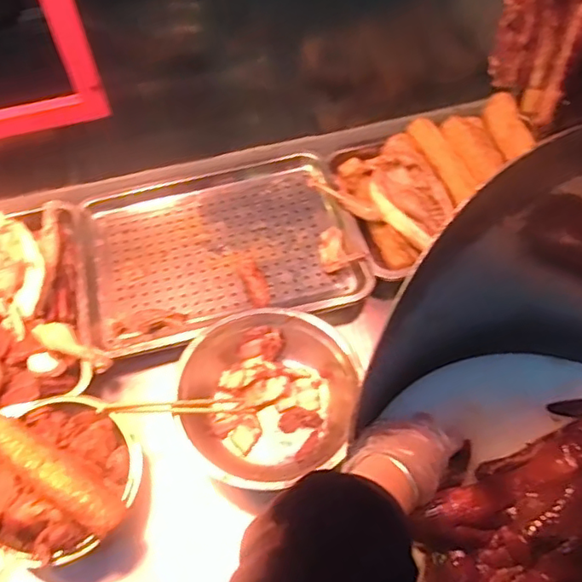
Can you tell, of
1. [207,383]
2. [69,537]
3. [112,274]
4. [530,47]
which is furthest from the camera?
[112,274]

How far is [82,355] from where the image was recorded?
27.86 inches

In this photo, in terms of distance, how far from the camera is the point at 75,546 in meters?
0.58

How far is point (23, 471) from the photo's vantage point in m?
0.61

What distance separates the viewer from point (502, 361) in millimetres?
713

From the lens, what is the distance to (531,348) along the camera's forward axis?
0.72 metres

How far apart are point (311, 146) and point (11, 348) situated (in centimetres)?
54.9

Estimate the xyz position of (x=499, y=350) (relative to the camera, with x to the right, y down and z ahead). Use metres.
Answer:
(0.253, 0.073, 0.714)

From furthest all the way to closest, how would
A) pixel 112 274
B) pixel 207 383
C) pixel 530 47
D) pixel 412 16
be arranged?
pixel 412 16 > pixel 112 274 > pixel 207 383 > pixel 530 47

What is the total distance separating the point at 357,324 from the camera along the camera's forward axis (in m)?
0.84

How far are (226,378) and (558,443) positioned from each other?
0.39 meters

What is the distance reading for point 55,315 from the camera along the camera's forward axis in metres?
0.76

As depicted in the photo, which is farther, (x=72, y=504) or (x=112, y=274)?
(x=112, y=274)

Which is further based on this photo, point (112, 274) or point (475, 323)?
point (112, 274)

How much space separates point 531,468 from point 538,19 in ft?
1.26

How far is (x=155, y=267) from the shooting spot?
839mm

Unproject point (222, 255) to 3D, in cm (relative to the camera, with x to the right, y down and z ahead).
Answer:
(-10.1, -5.2, 84.9)

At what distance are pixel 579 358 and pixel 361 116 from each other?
52.2 cm

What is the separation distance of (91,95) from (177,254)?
24.3 centimetres

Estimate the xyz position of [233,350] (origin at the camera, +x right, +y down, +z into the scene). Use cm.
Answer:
(-7.7, 7.9, 76.0)

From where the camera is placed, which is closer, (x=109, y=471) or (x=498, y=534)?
(x=498, y=534)

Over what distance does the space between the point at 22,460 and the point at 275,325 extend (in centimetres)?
33.7

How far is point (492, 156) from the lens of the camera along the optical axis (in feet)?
2.75
